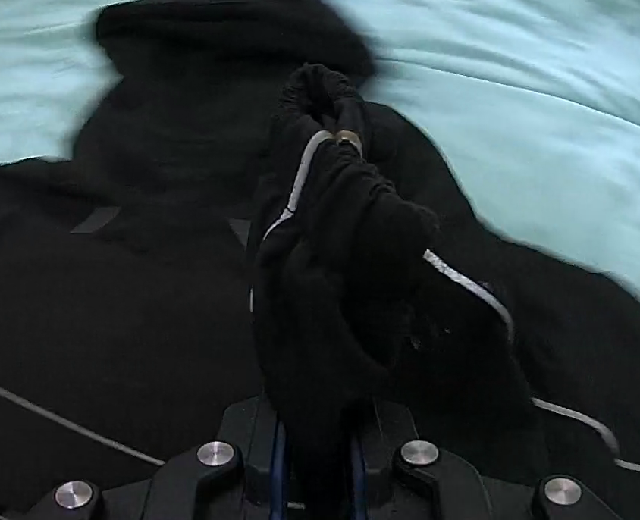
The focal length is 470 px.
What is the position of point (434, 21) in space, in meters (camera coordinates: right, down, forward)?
(0.145, -0.300, 0.525)

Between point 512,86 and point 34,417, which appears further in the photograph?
point 512,86

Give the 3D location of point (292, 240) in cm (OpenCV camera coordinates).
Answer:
(-0.6, -0.4, 9.5)

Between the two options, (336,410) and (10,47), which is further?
(10,47)

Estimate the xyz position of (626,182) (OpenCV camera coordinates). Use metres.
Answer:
(0.326, -0.079, 0.415)

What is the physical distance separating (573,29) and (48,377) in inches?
27.51

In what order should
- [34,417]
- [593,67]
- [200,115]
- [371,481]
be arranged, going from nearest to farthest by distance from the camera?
1. [371,481]
2. [34,417]
3. [200,115]
4. [593,67]

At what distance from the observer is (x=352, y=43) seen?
40.6 centimetres

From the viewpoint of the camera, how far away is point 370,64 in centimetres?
41.2

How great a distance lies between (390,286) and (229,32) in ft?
1.372

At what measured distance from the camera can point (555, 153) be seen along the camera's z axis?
1.429 feet

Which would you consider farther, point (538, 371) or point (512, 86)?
point (512, 86)

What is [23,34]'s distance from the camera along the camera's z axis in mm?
539

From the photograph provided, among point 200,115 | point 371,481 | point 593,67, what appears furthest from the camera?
point 593,67

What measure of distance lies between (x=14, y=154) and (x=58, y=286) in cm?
28.2

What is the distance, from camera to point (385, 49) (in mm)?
510

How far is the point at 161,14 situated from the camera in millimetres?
420

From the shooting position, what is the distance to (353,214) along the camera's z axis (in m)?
0.089

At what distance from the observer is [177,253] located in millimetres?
299

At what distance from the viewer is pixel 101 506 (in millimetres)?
66

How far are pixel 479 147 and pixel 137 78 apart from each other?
0.349 metres

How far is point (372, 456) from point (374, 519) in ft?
0.041
